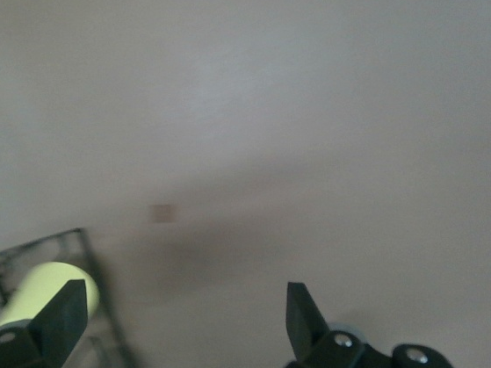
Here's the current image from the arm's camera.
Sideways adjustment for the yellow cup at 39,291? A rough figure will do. Looks like 14 centimetres left.
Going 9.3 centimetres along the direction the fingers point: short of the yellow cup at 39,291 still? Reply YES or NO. YES
